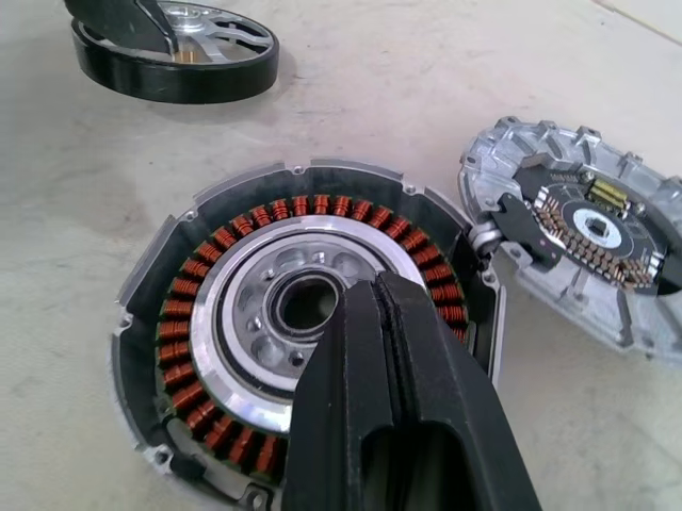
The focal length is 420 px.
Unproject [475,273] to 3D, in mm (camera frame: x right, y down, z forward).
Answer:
(37, 5, 112)

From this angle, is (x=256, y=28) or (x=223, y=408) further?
(x=256, y=28)

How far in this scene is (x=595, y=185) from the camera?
0.136 meters

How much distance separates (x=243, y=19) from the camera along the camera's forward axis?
0.203 m

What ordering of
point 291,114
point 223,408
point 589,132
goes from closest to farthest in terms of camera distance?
1. point 223,408
2. point 589,132
3. point 291,114

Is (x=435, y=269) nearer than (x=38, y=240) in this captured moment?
Yes

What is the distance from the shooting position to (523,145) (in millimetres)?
139

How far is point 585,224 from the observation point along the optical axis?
0.124 metres

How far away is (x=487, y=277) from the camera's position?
109mm

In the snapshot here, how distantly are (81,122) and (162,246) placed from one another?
0.113 metres

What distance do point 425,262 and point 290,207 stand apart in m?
0.046

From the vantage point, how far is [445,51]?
0.221 meters

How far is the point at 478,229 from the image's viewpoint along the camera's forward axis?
11.0cm

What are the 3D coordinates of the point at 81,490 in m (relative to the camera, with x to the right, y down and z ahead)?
(-0.065, 0.060, 0.105)

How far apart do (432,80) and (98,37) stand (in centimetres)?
14.8

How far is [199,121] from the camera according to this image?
0.189m

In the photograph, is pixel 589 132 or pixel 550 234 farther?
pixel 589 132

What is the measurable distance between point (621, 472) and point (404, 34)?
0.222m

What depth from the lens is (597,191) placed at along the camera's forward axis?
0.444ft

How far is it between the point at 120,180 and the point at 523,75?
19.2 cm

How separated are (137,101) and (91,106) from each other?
22 millimetres

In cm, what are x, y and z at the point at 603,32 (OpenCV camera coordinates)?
(14.3, -11.9, 22.3)

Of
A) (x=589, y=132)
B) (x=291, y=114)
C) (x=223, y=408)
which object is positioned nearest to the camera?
(x=223, y=408)
